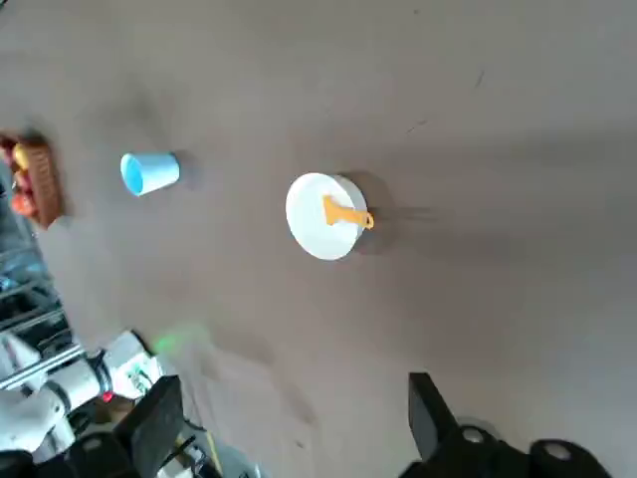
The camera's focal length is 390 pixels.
Vertically, in the gripper's view, how far is the plate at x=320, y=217 from the jaws' center line in millimeters?
42 mm up
Is the separation between the brush and the tool tip below 800 mm? Reply YES or NO.
YES
How much lateral travel brings the tool tip in line with the plate in millimeters?
9 mm to the right
